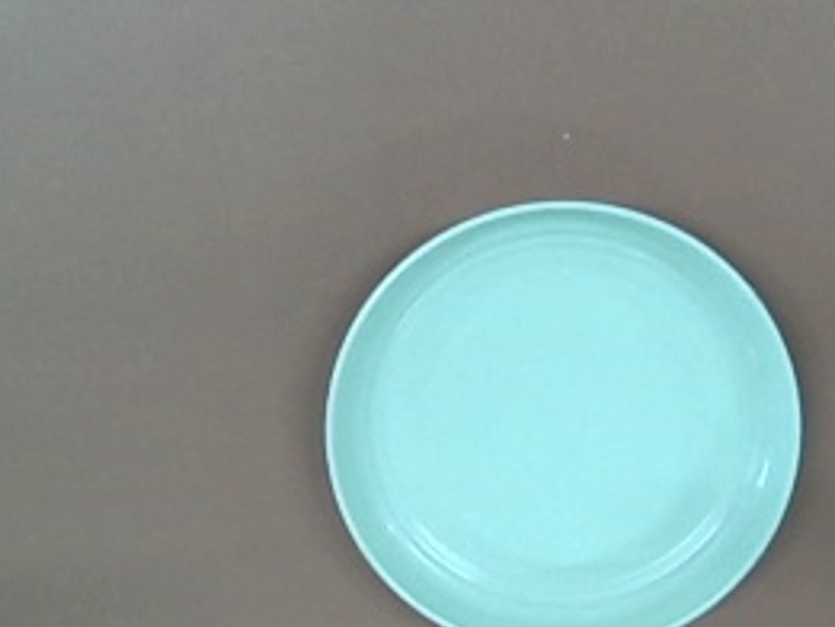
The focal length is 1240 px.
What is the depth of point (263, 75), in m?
0.502
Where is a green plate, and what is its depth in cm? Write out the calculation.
Position in the image: (561, 433)
Opposite edges: (327, 428), (798, 428)
Size in the image = 798 - 327 = 471 px
Real size ~ 20.1 cm
Distance from the camera = focal length * real size / size in the image = 1240 * 20.1 / 471 = 52.9 cm
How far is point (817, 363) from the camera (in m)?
0.535
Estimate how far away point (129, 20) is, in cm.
49.6
